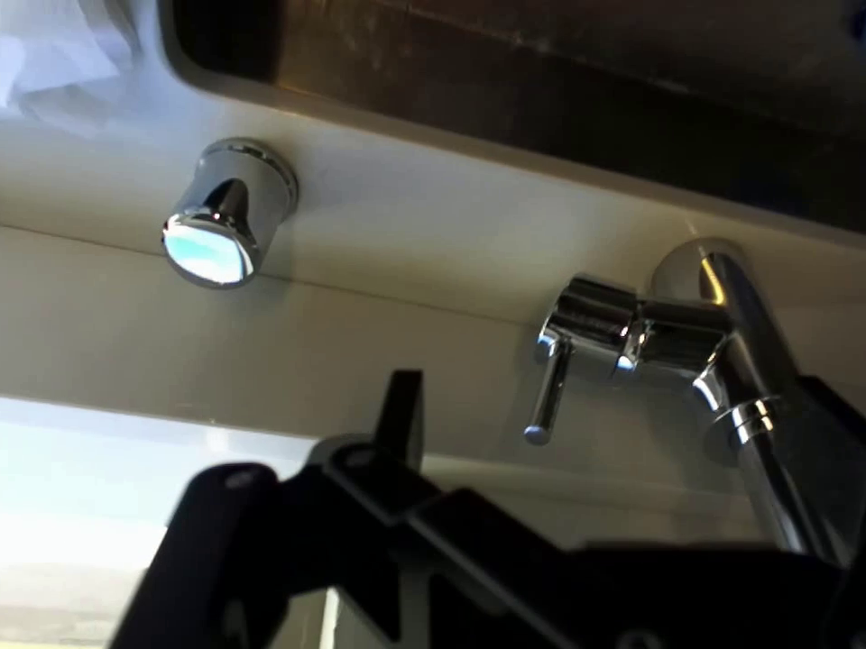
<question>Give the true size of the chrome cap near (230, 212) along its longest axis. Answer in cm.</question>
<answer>around 7.2 cm</answer>
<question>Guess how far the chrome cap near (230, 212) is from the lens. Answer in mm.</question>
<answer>The camera is 277 mm from the chrome cap near (230, 212).</answer>
